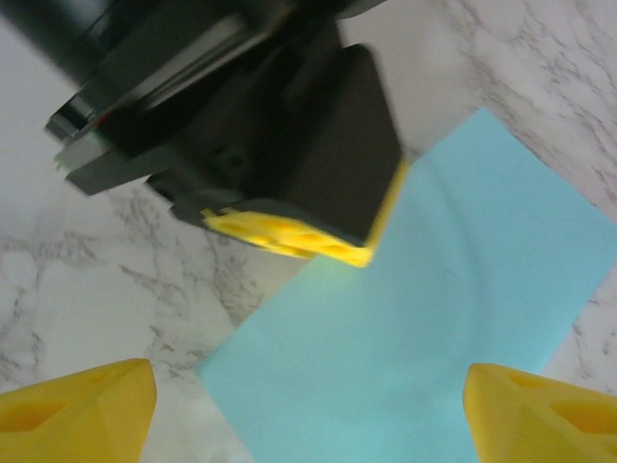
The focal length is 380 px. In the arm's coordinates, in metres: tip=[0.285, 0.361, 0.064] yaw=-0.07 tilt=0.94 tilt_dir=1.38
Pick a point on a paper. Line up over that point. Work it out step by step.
Paper: pixel (343, 371)
Where the gripper would land: (287, 400)
Error right in the picture ≈ 0.020 m
Error up in the picture ≈ 0.010 m
Picture right, in the arm's axes = (cos(yaw), sin(yaw)) = (cos(-0.07), sin(-0.07)) = (0.998, -0.070)
Picture up, in the arm's axes = (-sin(yaw), cos(yaw)) = (0.070, 0.998)
Move = error right × picture right + error up × picture up = 0.020 × (0.998, -0.070) + 0.010 × (0.070, 0.998) = (0.021, 0.009) m
New position = tip + move = (0.285, 0.361) + (0.021, 0.009) = (0.306, 0.370) m
Length of the move = √(0.021² + 0.009²) = 0.023 m
Lined up before the move (within 0.02 m)? 0.023 ≥ 0.02, so no
